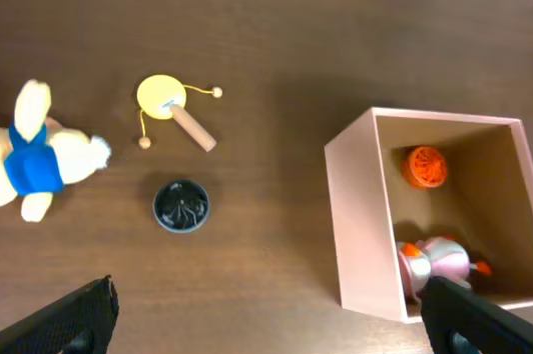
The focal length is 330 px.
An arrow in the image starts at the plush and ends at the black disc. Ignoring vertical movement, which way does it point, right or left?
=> Right
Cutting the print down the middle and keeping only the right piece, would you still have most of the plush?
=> No
